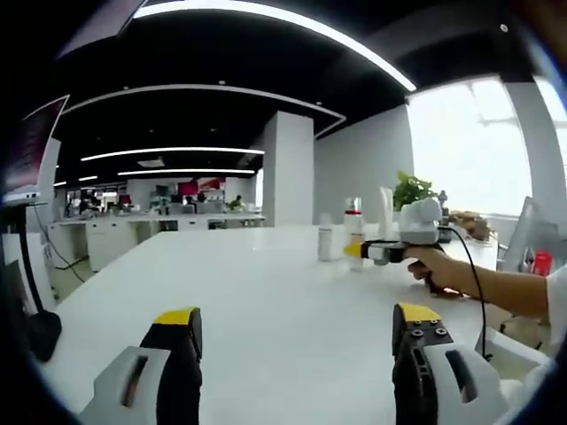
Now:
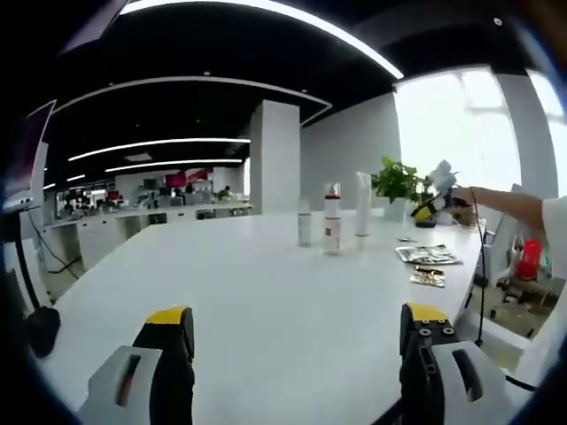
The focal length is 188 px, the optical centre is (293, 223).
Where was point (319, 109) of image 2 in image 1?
[333, 122]
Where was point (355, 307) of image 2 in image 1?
[384, 327]
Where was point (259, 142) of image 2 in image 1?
[272, 153]
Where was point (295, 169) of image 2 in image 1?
[308, 182]
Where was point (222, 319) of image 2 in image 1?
[246, 340]
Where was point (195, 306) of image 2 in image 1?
[214, 325]
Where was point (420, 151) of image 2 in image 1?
[433, 165]
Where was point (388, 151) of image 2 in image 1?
[401, 165]
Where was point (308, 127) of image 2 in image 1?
[322, 140]
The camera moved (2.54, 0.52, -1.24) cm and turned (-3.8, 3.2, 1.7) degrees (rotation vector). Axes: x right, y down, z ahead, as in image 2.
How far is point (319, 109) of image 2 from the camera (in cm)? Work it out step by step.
Match in image 1: (333, 122)
Lens distortion: too large to triangulate
Depth ~ 314.3 cm
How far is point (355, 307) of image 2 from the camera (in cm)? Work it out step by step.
Match in image 1: (384, 327)
Lens distortion: too large to triangulate
Depth ~ 20.4 cm
